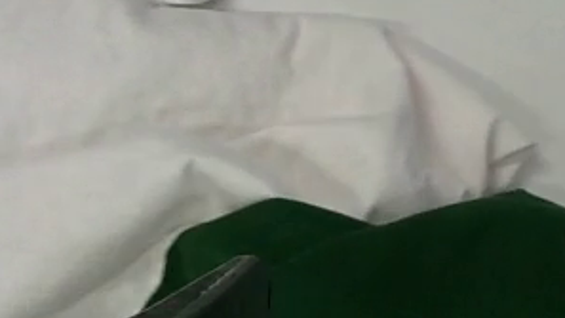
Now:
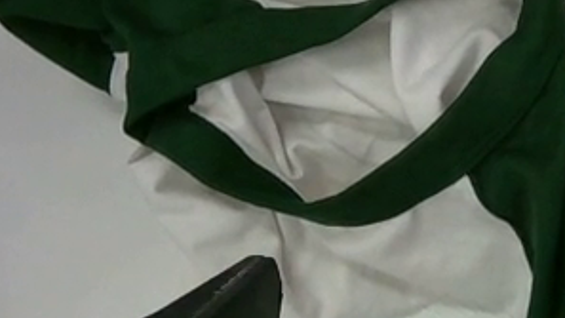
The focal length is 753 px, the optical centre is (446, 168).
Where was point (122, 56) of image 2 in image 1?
out of view
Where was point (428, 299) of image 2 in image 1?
out of view
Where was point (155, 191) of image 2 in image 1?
out of view
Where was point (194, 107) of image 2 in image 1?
out of view
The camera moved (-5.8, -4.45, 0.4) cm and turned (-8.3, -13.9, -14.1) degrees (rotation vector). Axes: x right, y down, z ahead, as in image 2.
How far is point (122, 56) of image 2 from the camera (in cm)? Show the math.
Same point in image 1: out of view, so can't triangulate
Estimated depth ≈ 38.1 cm
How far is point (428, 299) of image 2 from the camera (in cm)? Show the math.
Same point in image 1: out of view, so can't triangulate
Estimated depth ≈ 36.5 cm
